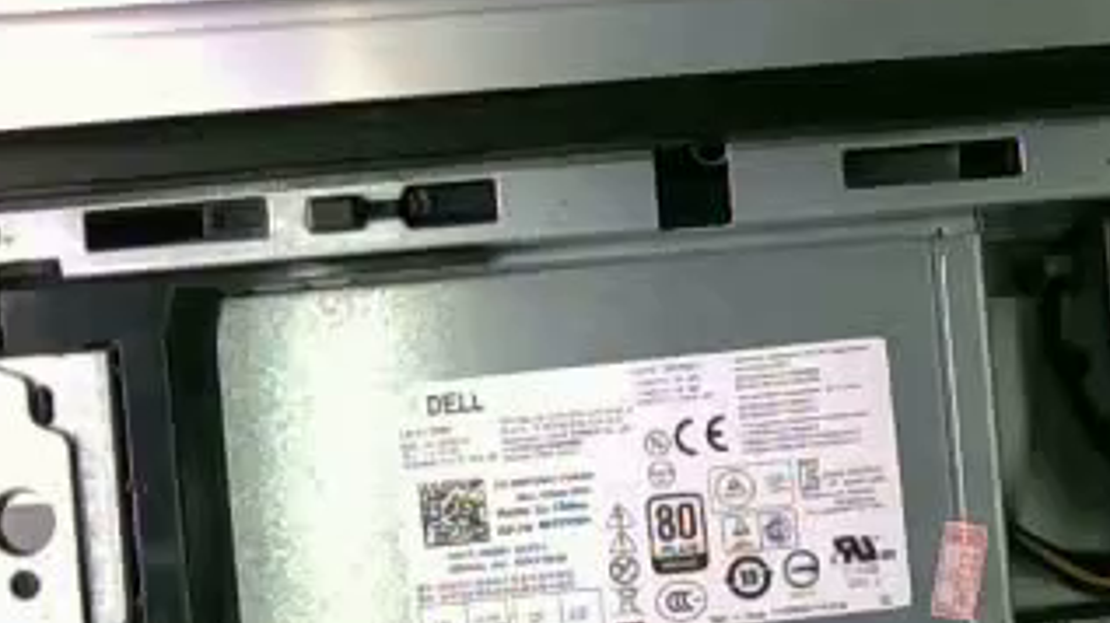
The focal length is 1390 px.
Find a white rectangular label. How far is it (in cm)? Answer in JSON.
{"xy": [688, 491], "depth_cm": 21.6}
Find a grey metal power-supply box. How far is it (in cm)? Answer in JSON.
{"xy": [597, 502], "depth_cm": 21.6}
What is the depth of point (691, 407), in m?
0.216
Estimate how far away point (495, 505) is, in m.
0.215
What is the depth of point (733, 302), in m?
0.216
